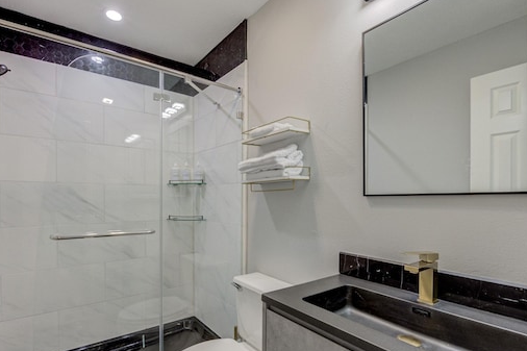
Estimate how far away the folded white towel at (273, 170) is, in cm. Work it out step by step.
Edge pixels: (244, 173), (303, 167)
Real size ≈ 31.0 cm
Apparent size = sqrt((303 - 244)^2 + (173 - 167)^2) = 59 px
Focal length ≈ 270 px
Distance from the camera = focal length * real size / apparent size = 270 * 31.0 / 59 = 141.9 cm
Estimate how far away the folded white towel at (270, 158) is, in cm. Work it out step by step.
Edge pixels: (241, 172), (301, 151)
Real size ≈ 33.3 cm
Apparent size = sqrt((301 - 241)^2 + (172 - 151)^2) = 64 px
Distance from the camera = focal length * real size / apparent size = 270 * 33.3 / 64 = 140.5 cm
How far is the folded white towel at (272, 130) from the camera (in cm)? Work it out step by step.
Edge pixels: (248, 137), (290, 123)
Real size ≈ 23.8 cm
Apparent size = sqrt((290 - 248)^2 + (137 - 123)^2) = 44 px
Distance from the camera = focal length * real size / apparent size = 270 * 23.8 / 44 = 146.0 cm
